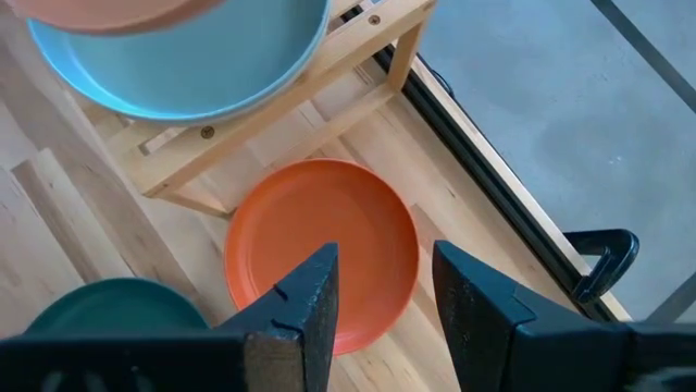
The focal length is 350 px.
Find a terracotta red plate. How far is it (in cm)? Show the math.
Pixel: (322, 201)
Edges: (239, 207), (411, 291)
Size in the image = sqrt((411 - 239)**2 + (291 - 207)**2) = 191 px
Actual size ~ 19.6 cm
Distance = focal length * actual size / size in the image = 350 * 19.6 / 191 = 35.9 cm
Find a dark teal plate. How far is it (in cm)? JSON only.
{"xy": [122, 304], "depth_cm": 35.4}
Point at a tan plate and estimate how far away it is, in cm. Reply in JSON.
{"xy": [95, 16], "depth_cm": 14.9}
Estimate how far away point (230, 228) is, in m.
0.355
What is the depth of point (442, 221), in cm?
40.2
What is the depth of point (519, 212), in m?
0.396
